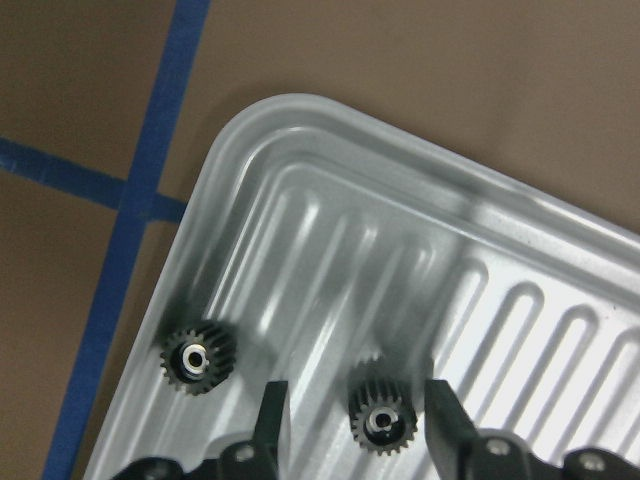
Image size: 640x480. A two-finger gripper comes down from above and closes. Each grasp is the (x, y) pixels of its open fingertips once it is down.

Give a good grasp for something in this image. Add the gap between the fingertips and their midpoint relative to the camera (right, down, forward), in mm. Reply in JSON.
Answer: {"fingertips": [[317, 425], [446, 398]], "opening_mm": 44, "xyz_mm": [20, 58, 156]}

